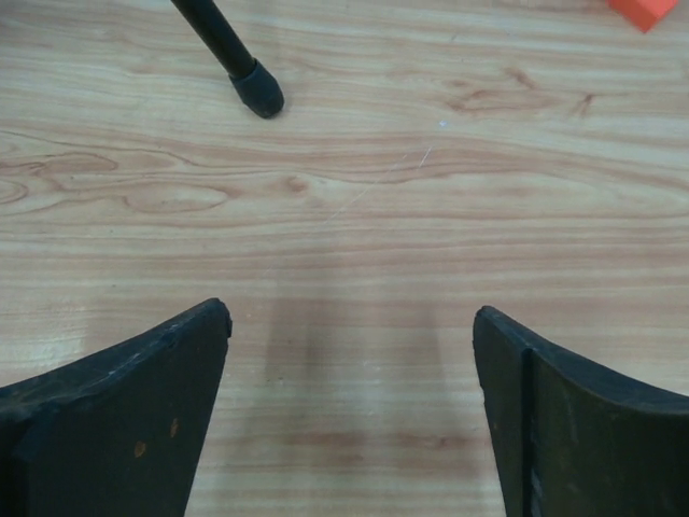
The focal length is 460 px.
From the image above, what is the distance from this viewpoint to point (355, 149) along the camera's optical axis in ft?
0.738

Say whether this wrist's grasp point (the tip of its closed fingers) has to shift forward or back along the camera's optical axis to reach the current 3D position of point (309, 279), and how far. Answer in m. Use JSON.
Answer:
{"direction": "forward", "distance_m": 0.051}

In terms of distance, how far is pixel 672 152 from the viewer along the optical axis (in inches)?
9.47

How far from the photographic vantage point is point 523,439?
0.097 metres

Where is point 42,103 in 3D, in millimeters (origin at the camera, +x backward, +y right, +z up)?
(-220, -140, 72)

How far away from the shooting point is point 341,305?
198 mm

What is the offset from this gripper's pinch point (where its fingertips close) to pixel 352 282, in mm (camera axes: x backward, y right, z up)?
(-53, 2, 7)

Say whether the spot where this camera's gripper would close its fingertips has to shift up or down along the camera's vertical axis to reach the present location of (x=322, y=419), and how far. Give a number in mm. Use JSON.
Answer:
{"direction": "down", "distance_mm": 46}

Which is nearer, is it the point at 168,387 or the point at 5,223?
the point at 168,387

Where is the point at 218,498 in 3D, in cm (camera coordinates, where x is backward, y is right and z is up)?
(-17.0, -4.6, -8.7)

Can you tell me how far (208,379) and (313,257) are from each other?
83 mm

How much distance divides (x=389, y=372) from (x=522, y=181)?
117 millimetres

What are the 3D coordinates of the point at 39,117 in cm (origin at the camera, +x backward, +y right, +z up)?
(-21.7, -14.0, 6.4)

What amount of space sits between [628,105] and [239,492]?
274mm

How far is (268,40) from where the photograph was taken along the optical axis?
24.3cm

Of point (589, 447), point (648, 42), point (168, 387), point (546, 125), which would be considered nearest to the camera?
point (589, 447)

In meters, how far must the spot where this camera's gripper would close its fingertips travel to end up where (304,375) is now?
0.051

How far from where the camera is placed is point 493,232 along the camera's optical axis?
0.708 feet

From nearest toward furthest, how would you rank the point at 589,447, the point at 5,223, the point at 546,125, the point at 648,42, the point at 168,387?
the point at 589,447 < the point at 168,387 < the point at 5,223 < the point at 546,125 < the point at 648,42

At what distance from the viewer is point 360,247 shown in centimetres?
20.8

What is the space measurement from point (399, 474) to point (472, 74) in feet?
0.661

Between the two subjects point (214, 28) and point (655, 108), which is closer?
point (214, 28)

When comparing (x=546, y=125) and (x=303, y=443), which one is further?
(x=546, y=125)

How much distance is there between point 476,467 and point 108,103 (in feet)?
0.754

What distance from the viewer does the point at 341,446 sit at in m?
0.179

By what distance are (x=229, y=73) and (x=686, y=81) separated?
259mm

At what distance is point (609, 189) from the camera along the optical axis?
229mm
